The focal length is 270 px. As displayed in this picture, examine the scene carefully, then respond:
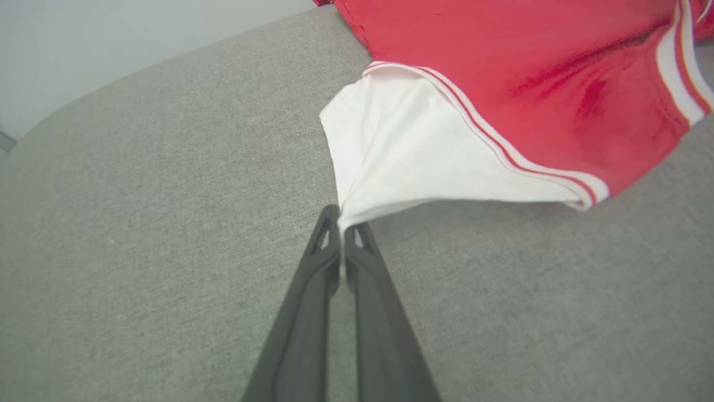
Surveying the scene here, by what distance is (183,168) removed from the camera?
19.8cm

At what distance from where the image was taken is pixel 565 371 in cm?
11.3

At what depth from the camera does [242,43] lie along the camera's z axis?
30.1 cm

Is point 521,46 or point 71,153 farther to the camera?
point 71,153

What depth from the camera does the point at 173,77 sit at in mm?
286

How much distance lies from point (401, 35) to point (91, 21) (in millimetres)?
486

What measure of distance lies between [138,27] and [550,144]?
579 millimetres

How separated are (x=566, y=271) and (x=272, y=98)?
22.8cm

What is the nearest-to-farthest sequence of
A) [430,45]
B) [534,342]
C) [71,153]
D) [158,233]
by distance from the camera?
[534,342]
[158,233]
[430,45]
[71,153]

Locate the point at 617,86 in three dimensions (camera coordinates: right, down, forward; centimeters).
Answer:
(16.8, -6.8, 16.4)

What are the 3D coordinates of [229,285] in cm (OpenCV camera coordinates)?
(-6.7, 5.0, 14.7)

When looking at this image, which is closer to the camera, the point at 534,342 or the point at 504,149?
the point at 534,342

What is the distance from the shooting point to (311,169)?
17.8cm

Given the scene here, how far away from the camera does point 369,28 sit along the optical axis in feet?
0.814

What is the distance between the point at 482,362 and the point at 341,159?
0.397 ft

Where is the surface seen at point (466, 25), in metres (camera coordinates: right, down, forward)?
(0.094, -0.141, 0.224)

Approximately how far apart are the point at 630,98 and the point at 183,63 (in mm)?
400

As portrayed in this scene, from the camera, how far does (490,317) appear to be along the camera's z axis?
0.125 metres

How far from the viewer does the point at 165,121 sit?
9.28 inches

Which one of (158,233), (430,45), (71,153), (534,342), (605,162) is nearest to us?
(534,342)

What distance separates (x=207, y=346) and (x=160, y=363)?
0.026 meters

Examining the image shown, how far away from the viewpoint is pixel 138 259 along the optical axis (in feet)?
0.539

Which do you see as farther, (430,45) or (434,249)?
(430,45)
